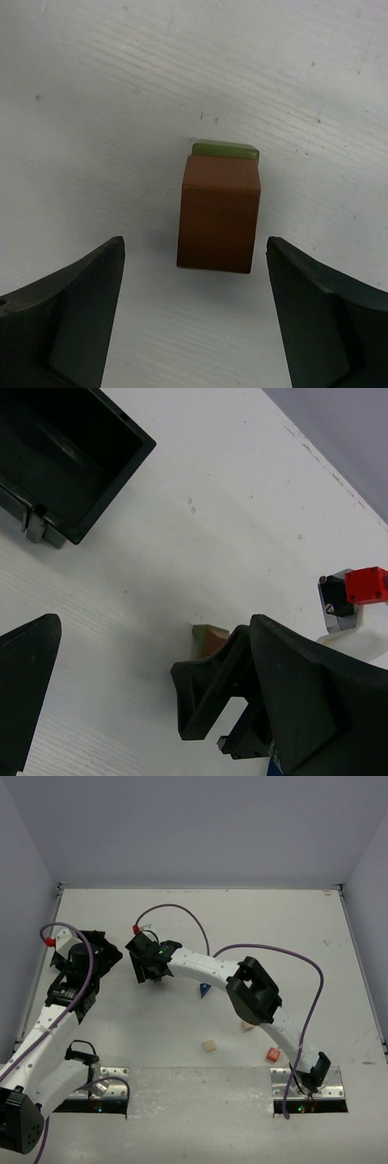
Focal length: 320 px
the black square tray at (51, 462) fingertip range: 241 mm
